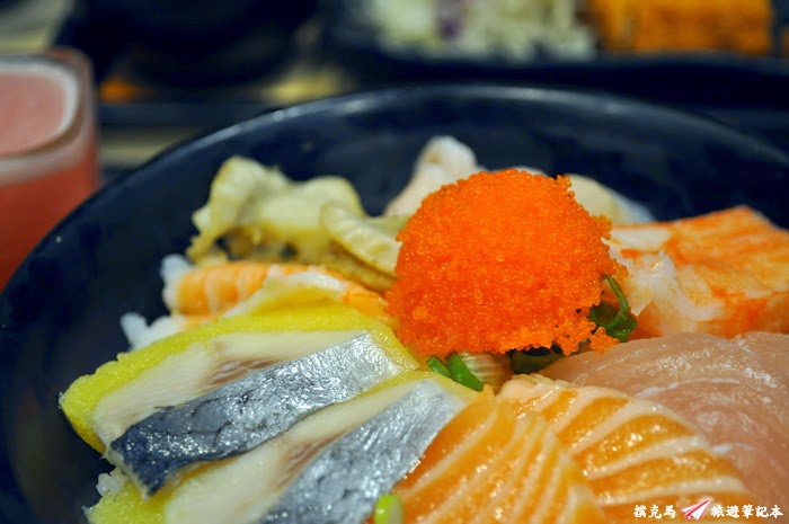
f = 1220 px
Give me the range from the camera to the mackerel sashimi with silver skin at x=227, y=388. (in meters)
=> Roughly 0.217 m
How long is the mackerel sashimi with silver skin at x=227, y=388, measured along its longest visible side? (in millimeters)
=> Roughly 60 mm
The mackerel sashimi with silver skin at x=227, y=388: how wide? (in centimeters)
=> Roughly 2.3 cm
